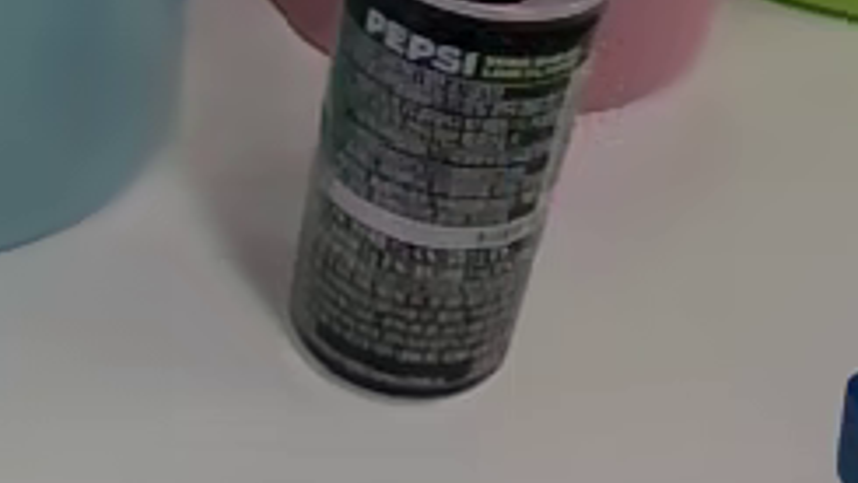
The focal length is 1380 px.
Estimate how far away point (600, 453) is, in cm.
29.2
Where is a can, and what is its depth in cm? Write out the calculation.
Position in the image: (464, 50)
Opposite edges: (328, 106), (558, 167)
Size in pixels = √((558 - 328)² + (167 - 106)²) = 238 px
Actual size ≈ 4.8 cm
Distance = focal length × actual size / size in pixels = 1380 × 4.8 / 238 = 27.8 cm
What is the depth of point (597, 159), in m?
0.391
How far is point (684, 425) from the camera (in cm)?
30.3
